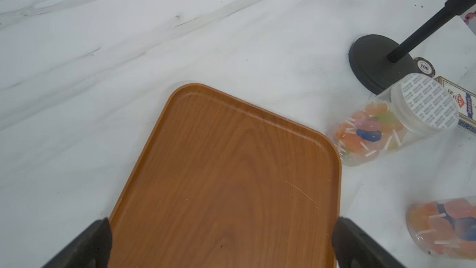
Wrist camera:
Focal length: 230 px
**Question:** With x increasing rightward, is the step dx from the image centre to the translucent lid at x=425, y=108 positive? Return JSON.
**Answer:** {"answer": "yes"}

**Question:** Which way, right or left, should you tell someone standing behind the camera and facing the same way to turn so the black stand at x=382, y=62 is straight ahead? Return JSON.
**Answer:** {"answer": "right"}

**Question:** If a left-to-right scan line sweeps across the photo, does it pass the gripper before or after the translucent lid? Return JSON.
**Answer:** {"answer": "before"}

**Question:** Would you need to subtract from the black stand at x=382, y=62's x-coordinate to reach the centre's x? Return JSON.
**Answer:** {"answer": "yes"}

